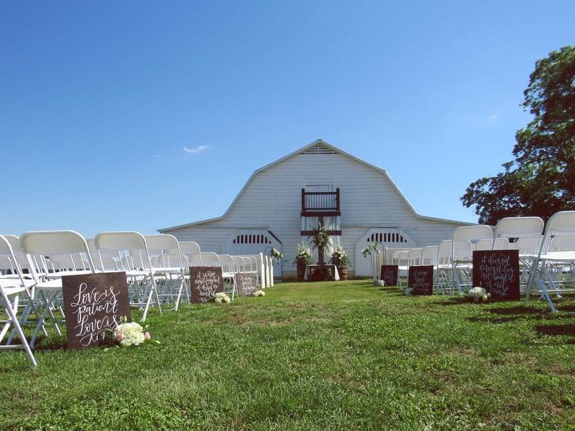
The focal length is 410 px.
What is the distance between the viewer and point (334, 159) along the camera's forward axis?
2414 centimetres

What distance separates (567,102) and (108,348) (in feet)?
77.7

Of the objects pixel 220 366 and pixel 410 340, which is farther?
pixel 410 340

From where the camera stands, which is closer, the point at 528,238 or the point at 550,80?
the point at 528,238

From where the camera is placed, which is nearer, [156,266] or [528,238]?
[528,238]

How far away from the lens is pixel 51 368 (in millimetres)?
2701

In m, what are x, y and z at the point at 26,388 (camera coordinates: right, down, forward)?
(-1.48, 0.98, 2.26)

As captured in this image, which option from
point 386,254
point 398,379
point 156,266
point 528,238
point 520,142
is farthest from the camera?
point 520,142

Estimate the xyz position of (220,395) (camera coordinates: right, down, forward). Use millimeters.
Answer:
(-349, 934, 2092)

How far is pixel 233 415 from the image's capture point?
1.90 m

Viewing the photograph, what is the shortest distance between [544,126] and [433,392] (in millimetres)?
26166

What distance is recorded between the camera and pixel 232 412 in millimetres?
1917

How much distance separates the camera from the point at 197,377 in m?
2.39

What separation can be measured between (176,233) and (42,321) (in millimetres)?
20044

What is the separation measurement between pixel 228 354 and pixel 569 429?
6.46ft

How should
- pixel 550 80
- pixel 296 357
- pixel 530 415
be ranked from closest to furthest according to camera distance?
pixel 530 415, pixel 296 357, pixel 550 80

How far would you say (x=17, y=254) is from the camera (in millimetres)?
5517

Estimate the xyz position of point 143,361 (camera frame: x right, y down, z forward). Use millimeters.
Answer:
(-996, 1018, 2792)

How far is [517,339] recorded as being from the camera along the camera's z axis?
121 inches

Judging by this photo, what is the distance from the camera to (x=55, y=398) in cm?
210

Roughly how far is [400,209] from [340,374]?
71.9 feet

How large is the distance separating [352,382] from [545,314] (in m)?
2.89

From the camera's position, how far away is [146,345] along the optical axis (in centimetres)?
331
